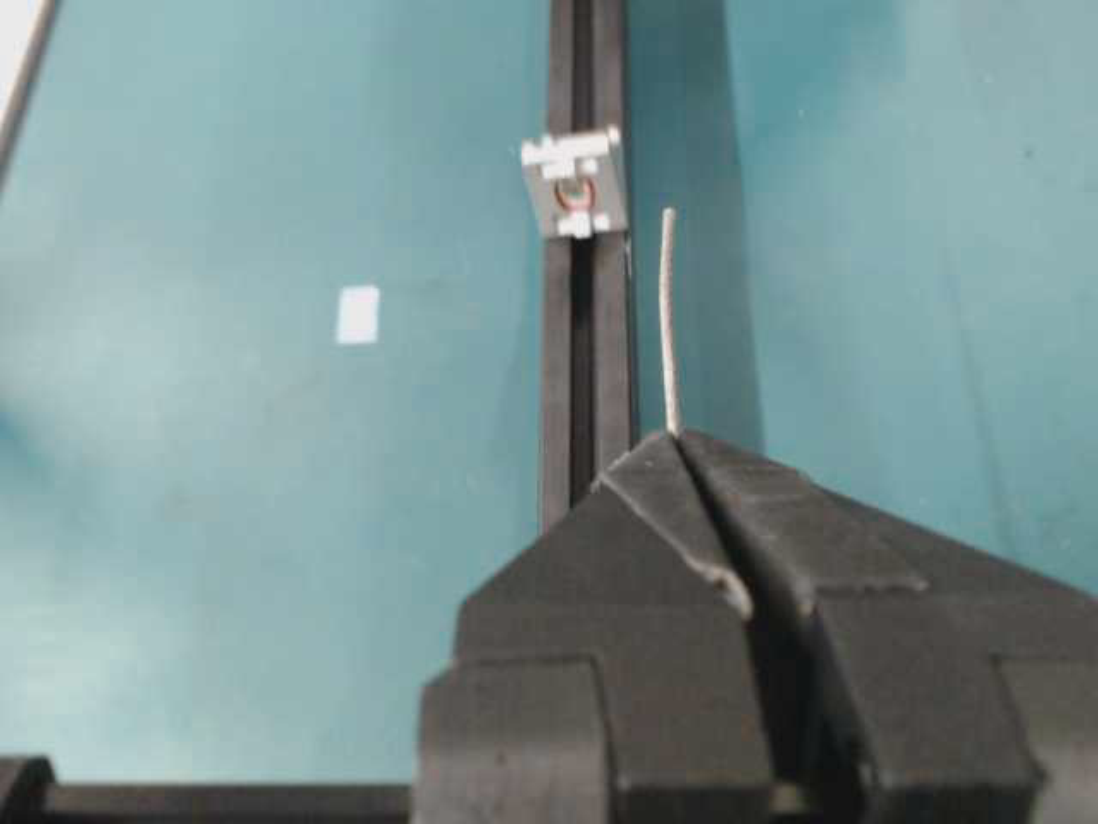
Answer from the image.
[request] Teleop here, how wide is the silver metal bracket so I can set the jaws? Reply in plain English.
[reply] The physical width of the silver metal bracket comes out to 2.1 centimeters.
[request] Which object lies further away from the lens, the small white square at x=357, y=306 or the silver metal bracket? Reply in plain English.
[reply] Checking the small white square at x=357, y=306 against the silver metal bracket, the farther from the camera turns out to be the small white square.
